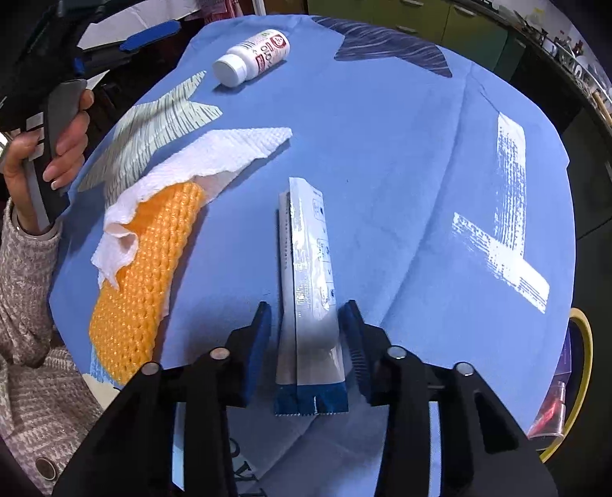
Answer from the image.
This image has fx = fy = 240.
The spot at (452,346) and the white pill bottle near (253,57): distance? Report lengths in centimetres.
29.8 centimetres
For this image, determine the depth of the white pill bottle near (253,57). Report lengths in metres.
It's 0.175 metres away.
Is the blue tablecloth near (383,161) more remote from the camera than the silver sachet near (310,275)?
Yes.
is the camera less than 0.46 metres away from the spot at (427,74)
Yes.
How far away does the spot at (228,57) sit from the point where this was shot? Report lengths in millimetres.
About 167 millimetres.
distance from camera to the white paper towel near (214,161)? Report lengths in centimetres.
The camera is 13.9 centimetres from the white paper towel near (214,161).
